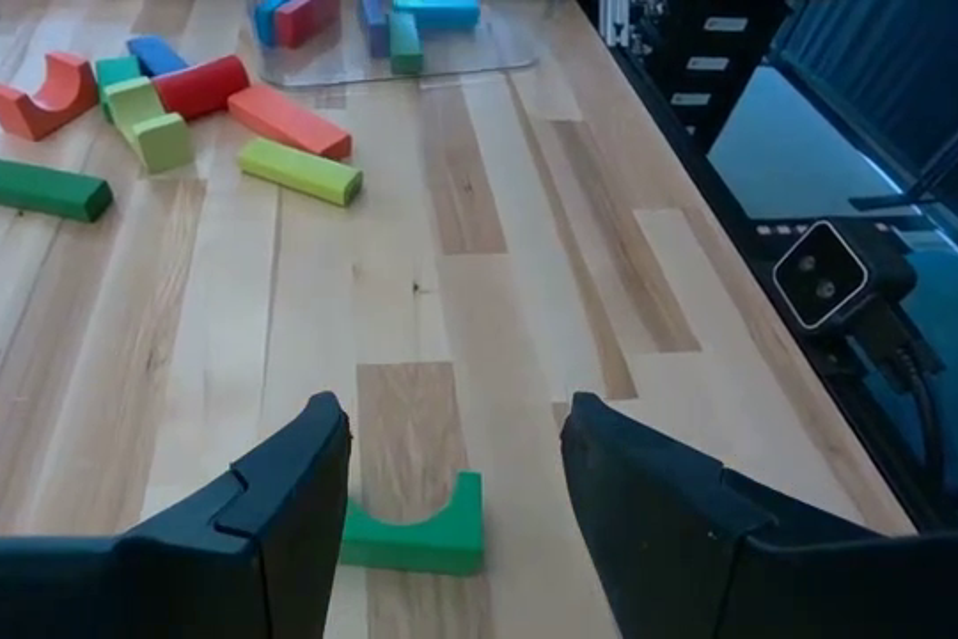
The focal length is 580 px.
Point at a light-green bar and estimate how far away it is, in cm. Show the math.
Location: (282, 165)
Endpoints: (240, 151), (360, 191)
Apparent size = sqrt((360 - 240)**2 + (191 - 151)**2) = 126 px
Physical size ~ 8.0 cm
Distance from the camera = focal length * physical size / apparent size = 580 * 8.0 / 126 = 36.8 cm
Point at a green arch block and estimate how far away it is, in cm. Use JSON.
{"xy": [437, 547], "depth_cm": 19.7}
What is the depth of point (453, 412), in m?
0.26
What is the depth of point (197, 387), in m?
0.26
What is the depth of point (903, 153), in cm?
186.0
